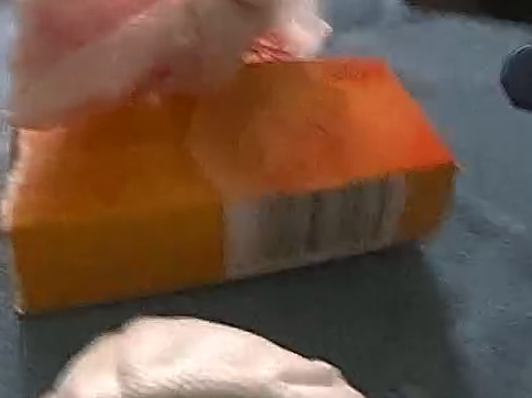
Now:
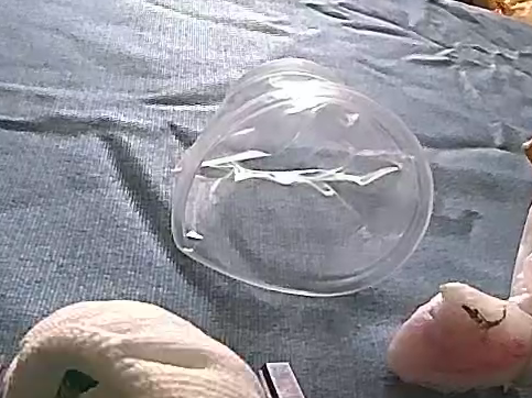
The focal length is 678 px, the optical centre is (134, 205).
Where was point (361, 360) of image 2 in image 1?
out of view
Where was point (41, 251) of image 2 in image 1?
out of view
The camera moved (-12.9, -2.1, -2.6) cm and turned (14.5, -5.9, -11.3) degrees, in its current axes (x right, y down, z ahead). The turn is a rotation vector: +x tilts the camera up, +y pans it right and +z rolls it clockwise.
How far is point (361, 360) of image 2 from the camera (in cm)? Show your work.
Match in image 1: out of view, so can't triangulate
Depth ≈ 19.7 cm
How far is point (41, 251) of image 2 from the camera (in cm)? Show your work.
Match in image 1: out of view, so can't triangulate
Depth ≈ 22.0 cm
